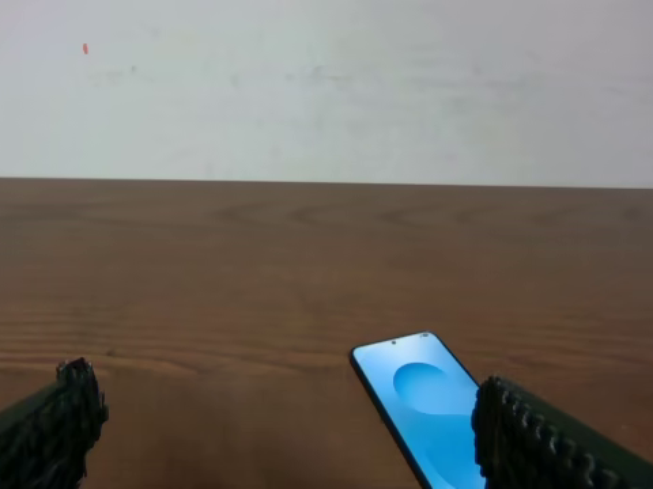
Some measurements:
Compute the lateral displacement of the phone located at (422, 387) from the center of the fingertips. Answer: right: 94 millimeters
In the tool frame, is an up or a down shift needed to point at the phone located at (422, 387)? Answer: down
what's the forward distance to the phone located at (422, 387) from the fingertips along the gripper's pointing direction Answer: 160 millimeters
